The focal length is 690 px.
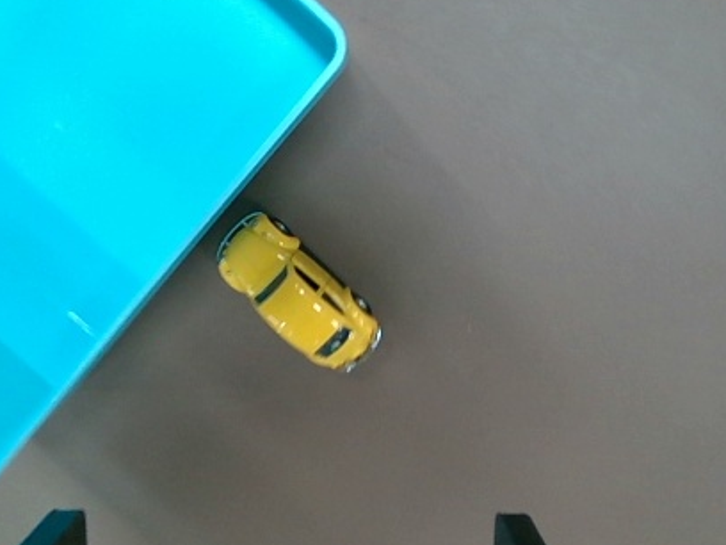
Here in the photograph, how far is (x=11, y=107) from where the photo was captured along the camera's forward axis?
1.381ft

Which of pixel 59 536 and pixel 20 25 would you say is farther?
pixel 20 25

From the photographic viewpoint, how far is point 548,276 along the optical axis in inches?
16.45

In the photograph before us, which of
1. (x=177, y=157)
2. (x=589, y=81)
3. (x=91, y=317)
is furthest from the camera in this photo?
(x=91, y=317)

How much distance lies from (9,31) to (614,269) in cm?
39.2

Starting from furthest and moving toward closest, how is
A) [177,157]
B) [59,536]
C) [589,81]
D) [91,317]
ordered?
[91,317]
[177,157]
[589,81]
[59,536]

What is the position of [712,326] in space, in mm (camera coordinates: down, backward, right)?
(32, -415, 207)

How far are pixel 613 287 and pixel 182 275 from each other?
0.266 metres

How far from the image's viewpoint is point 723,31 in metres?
0.373

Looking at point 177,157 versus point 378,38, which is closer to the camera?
point 378,38

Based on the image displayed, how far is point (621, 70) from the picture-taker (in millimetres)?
383

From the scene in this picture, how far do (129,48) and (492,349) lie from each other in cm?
28.7

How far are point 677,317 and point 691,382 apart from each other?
0.140 feet

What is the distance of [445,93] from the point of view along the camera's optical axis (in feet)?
1.297

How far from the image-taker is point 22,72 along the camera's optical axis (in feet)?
1.358

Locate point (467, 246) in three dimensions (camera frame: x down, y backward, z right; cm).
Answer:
(-1.6, -41.8, 6.2)

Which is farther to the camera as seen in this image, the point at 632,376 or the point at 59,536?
the point at 632,376

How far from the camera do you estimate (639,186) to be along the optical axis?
398 mm

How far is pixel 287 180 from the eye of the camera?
0.418 metres

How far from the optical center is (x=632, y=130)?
0.391 m

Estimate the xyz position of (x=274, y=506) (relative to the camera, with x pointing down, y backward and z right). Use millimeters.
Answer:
(163, -479, -62)

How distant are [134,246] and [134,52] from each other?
4.71 inches

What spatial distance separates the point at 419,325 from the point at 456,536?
0.153 meters
